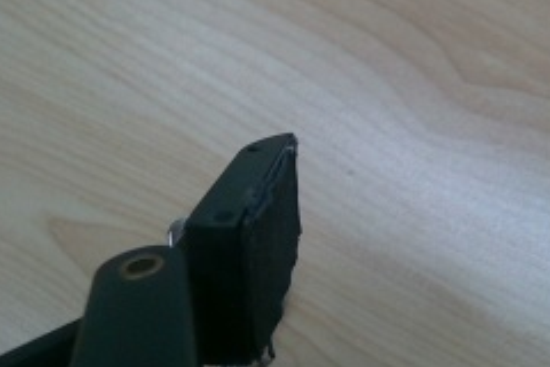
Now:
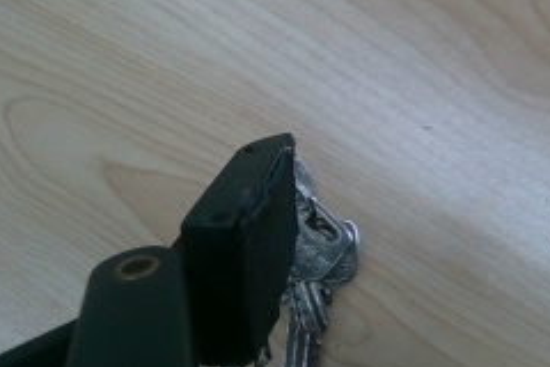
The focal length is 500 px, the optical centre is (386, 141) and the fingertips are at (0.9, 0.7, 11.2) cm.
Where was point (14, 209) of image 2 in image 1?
out of view
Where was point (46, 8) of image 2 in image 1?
[0, 76]
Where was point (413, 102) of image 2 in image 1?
[338, 149]
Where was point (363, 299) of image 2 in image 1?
[292, 337]
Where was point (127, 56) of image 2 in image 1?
[73, 117]
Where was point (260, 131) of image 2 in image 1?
[197, 182]
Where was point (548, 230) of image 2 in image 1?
[465, 262]
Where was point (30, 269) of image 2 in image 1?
out of view
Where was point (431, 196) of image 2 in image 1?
[355, 235]
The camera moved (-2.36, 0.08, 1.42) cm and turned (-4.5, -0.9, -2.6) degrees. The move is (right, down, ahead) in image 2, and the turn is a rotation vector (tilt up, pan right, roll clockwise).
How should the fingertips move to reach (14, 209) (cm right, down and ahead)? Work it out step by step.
Same point in image 1: out of view, so can't triangulate
Depth ≈ 15.9 cm
Right of the camera ≈ -12.0 cm
Down from the camera ≈ 2.2 cm
From the fingertips = (right, down, depth) − fingertips = (-12.0, 2.2, 15.9) − (0.9, 0.7, 11.2) = (-12.9, 1.5, 4.7) cm
If I closed now, would that point be between the fingertips? no
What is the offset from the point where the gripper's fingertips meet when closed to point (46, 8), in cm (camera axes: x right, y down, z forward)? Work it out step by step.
Same point in image 1: (0, 76)
Lens distortion: small
With the camera's turn undone = (0, 76) rotated by (4.5, 0.9, 2.6) degrees = (11, 19)
Disparity in x = 11 − 46 = -35 px
Pixels from centre = 11 − 386 = -375 px
Depth = (focal length × move right − pixels from centre × move ahead) ÷ disparity = (500 × (-2.36) − (-375) × 1.42) ÷ (-35) = (-1180 − (-532.5)) ÷ (-35) = -647.5 ÷ (-35) = 18.5 cm
Right of the camera = (x − centre x) × depth ÷ focal length = (46 − 386) × 18.5 ÷ 500 = -12.6 cm
Down from the camera = (y − centre y) × depth ÷ focal length = (8 − 141) × 18.5 ÷ 500 = -4.9 cm
From the fingertips = (right, down, depth) − fingertips = (-12.6, -4.9, 18.5) − (0.9, 0.7, 11.2) = (-13.5, -5.6, 7.3) cm
If I closed now, would that point be between the fingertips? no
